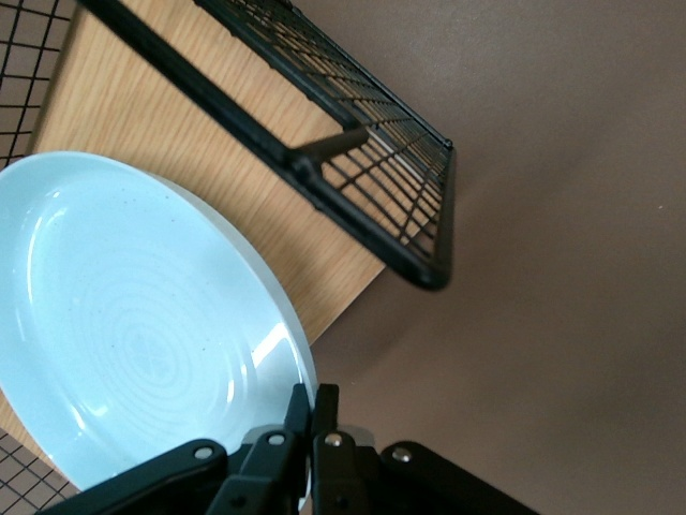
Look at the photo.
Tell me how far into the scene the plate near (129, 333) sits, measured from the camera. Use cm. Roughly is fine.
19
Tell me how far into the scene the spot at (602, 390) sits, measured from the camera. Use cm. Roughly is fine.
32
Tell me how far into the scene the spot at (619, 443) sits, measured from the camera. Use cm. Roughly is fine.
33
